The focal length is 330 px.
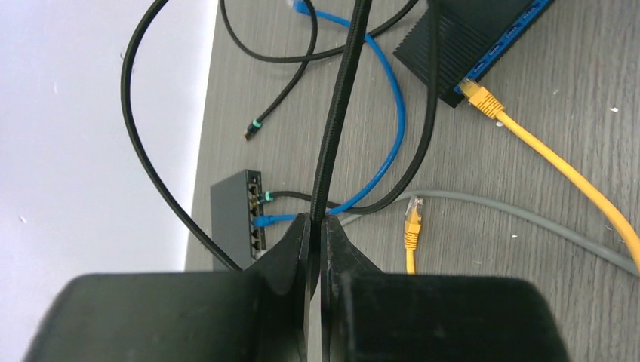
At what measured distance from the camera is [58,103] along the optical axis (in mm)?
476

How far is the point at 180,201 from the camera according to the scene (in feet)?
1.98

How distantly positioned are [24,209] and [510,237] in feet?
1.97

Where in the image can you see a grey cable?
(528,219)

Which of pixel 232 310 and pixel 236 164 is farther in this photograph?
pixel 236 164

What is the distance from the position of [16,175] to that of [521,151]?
0.61 metres

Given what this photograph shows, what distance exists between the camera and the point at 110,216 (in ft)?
1.74

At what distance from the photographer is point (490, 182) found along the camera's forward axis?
0.779 feet

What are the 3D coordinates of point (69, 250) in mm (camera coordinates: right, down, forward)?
(-386, 105, 496)

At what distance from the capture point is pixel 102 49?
50.8cm

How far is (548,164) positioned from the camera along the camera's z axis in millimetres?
213

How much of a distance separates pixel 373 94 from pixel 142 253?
19.22 inches

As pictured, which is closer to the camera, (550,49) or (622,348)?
(622,348)

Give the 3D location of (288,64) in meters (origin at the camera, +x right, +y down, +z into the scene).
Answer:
(-0.041, -0.155, 0.430)

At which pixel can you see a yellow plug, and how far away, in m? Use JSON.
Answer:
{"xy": [481, 96], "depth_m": 0.233}

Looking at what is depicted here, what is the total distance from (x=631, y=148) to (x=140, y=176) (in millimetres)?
614

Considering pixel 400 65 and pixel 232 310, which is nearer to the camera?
pixel 232 310

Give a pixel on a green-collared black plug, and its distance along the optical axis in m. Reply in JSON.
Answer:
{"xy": [264, 197], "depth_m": 0.415}

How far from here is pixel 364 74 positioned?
1.097 ft

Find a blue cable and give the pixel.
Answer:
[401, 113]

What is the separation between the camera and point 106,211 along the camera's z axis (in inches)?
20.76

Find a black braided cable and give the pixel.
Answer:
(341,90)

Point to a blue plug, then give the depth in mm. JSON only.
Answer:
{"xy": [263, 221], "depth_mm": 407}
